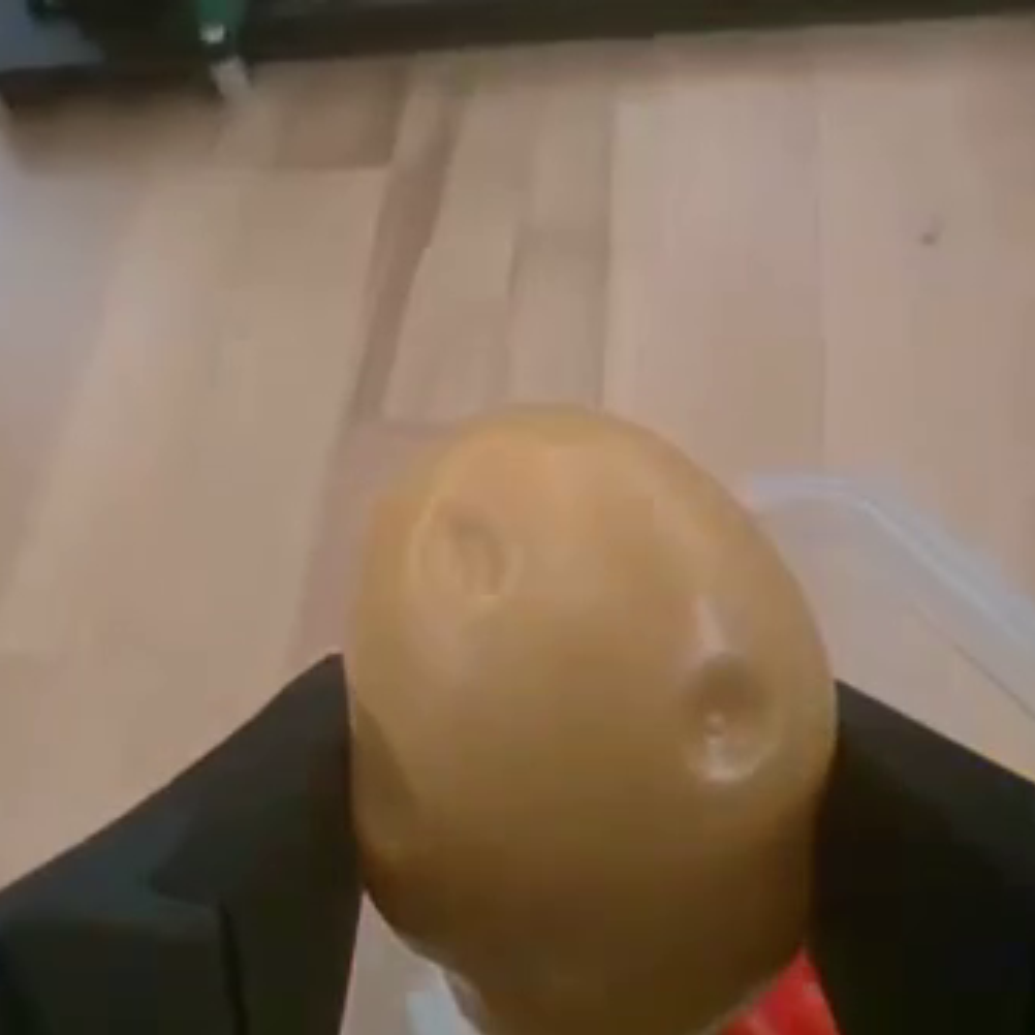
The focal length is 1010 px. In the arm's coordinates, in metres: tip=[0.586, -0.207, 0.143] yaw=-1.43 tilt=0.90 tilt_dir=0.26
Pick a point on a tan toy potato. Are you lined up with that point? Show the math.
Tan toy potato: pixel (587, 729)
Where the gripper would land if lowered straight down: (549, 721)
Error right in the image ≈ 0.004 m
Error up in the image ≈ -0.012 m
Image right, in the arm's axes = (cos(yaw), sin(yaw)) = (cos(-1.43), sin(-1.43)) = (0.140, -0.990)
Image up, in the arm's axes = (-sin(yaw), cos(yaw)) = (0.990, 0.140)
Move = error right · image right + error up · image up = 0.004 · (0.140, -0.990) + (-0.012) · (0.990, 0.140) = (-0.011, -0.006) m
New position = tip + move = (0.586, -0.207) + (-0.011, -0.006) = (0.575, -0.213) m
Length of the move = √((-0.011)² + (-0.006)²) = 0.013 m
Lined up (within 0.02 m)? 0.013 < 0.02, so yes
